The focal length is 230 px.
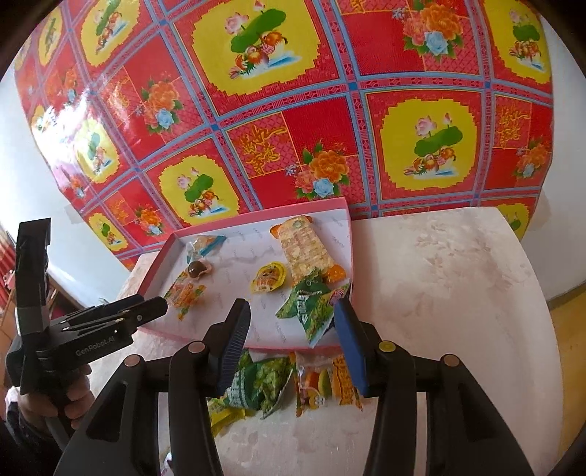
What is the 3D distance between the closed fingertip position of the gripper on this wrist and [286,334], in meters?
0.078

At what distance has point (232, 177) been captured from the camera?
0.258 m

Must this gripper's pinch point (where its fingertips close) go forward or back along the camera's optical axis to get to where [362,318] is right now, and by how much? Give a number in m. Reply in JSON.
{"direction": "forward", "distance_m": 0.053}

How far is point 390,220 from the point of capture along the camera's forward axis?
25.0cm

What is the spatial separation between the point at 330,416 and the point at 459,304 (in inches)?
5.50

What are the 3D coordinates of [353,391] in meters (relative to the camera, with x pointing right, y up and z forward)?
(0.040, -0.098, 0.124)

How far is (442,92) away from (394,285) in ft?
0.642

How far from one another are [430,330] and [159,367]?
0.184m

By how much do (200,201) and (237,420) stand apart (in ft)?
0.882

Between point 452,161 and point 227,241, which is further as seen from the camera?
point 227,241

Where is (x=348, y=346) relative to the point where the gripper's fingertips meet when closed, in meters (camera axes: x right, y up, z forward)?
(0.022, -0.005, -0.044)

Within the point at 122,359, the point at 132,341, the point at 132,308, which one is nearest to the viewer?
the point at 132,341

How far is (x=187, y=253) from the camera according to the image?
0.983ft

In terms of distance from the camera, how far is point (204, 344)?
75mm

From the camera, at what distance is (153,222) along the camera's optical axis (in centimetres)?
33.1

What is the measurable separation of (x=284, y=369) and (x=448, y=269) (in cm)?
17.2

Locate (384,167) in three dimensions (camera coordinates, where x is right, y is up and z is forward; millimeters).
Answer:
(99, 85, 220)

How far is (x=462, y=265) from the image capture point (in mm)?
172

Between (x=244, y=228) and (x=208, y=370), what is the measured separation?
0.840 ft

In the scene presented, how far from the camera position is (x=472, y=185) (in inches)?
8.12

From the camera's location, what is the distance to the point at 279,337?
0.633 feet

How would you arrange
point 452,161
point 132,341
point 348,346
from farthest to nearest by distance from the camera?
point 452,161, point 132,341, point 348,346

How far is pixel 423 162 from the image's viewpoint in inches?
8.00

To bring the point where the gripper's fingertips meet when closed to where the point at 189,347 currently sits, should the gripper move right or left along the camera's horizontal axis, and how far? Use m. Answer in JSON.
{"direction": "left", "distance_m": 0.041}

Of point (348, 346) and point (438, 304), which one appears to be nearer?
point (348, 346)

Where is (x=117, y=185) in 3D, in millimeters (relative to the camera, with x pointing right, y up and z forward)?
(-290, 98, 276)

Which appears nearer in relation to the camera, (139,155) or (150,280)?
(139,155)
